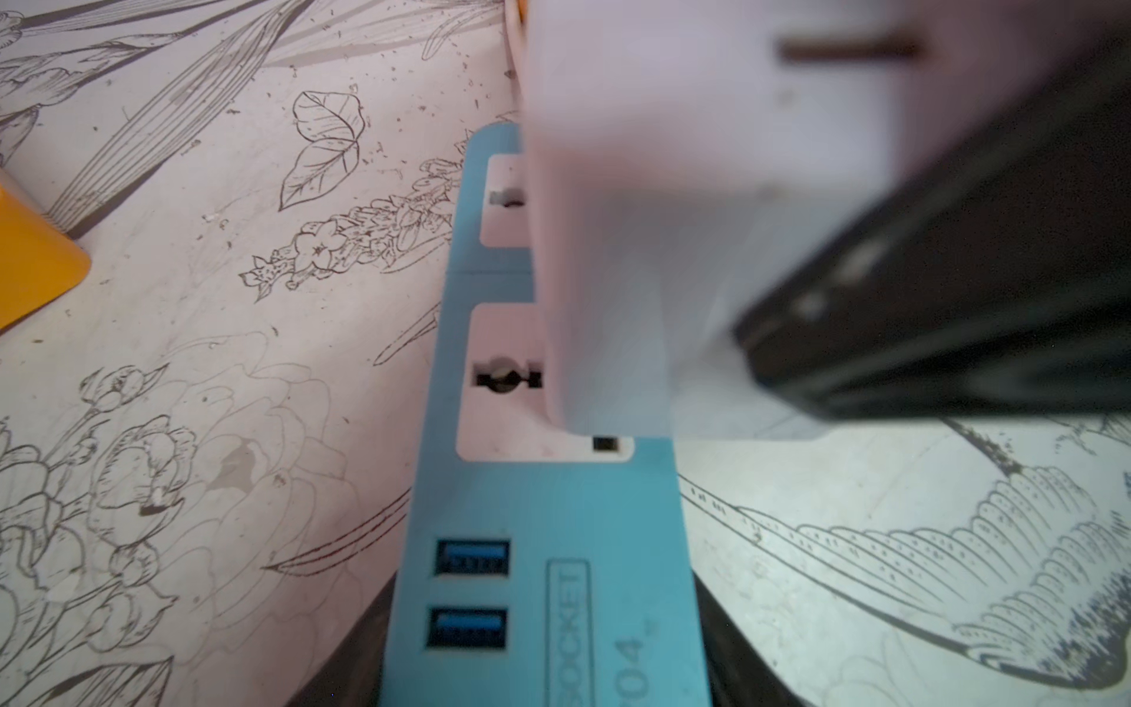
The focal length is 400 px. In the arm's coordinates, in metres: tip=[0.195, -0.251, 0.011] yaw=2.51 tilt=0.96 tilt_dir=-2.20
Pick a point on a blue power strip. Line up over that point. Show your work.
Blue power strip: pixel (543, 600)
Spot straight below the gripper: (548, 570)
Offset right in the picture ≈ -0.001 m
Offset up in the picture ≈ -0.004 m
Picture right, in the arm's axes = (cos(yaw), sin(yaw)) = (cos(2.51), sin(2.51)) = (-0.807, 0.590)
Picture up, in the arm's axes = (-sin(yaw), cos(yaw)) = (-0.590, -0.807)
Move = offset right × picture right + offset up × picture up = -0.001 × (-0.807, 0.590) + (-0.004) × (-0.590, -0.807) = (0.003, 0.003) m
Goal = tip + move = (0.195, -0.251) + (0.003, 0.003) = (0.198, -0.248) m
Distance to move = √(0.003² + 0.003²) = 0.004 m
Already lined up (within 0.02 m)? 0.004 < 0.02, so yes
